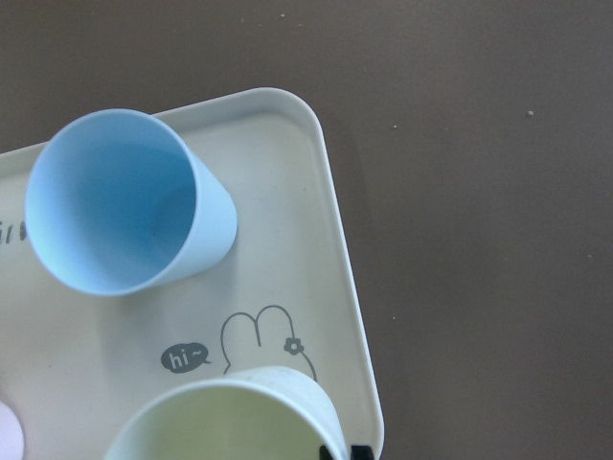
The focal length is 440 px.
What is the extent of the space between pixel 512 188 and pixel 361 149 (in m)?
0.084

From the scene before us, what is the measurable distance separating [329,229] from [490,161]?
9.5cm

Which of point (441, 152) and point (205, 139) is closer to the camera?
point (441, 152)

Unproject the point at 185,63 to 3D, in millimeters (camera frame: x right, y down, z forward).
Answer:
(-76, -103, 275)

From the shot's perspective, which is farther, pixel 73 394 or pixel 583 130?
pixel 73 394

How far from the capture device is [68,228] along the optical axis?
0.654ft

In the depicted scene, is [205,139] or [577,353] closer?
[577,353]

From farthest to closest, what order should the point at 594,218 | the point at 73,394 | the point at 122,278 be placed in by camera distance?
the point at 73,394, the point at 594,218, the point at 122,278

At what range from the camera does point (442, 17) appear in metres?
0.254

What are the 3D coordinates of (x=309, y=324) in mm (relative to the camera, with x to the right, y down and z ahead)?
(1, 53, 244)

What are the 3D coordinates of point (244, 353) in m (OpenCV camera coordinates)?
(-0.035, 0.070, 0.248)

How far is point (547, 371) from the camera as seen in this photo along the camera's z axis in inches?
8.84

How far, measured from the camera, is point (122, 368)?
25.8 centimetres

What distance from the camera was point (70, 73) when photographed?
0.288m

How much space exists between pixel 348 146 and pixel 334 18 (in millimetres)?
79

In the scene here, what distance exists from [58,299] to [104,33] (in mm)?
172

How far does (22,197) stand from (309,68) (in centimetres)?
19.8

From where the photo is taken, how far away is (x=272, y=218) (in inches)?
10.00

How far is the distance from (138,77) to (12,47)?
0.318 feet

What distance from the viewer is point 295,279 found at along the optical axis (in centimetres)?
24.8

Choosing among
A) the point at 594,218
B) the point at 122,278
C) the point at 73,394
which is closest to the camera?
the point at 122,278

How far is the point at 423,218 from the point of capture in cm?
24.3

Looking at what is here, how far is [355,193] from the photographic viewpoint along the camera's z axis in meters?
0.250
